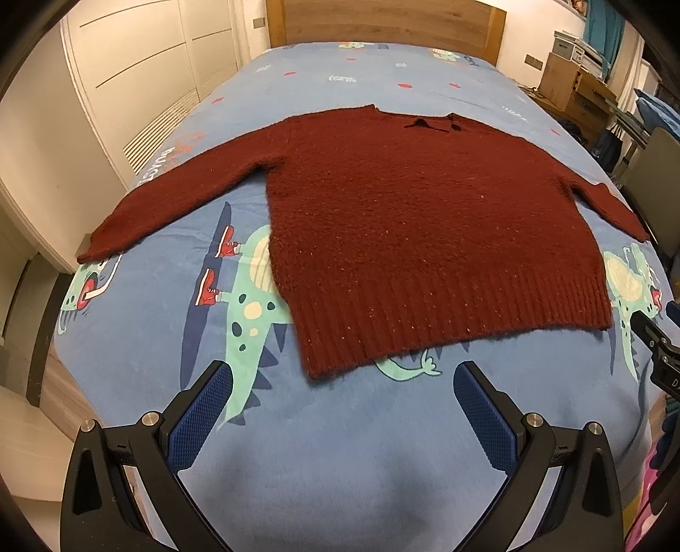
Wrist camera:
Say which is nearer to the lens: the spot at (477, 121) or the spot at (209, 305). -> spot at (209, 305)
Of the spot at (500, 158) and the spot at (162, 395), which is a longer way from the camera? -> spot at (500, 158)
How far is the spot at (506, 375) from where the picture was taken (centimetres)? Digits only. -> 19.5
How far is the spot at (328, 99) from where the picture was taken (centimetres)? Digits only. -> 46.9
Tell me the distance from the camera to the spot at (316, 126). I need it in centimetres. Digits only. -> 37.0
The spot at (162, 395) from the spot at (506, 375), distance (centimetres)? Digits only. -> 32.2
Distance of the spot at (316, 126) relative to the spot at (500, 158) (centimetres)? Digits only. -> 31.1
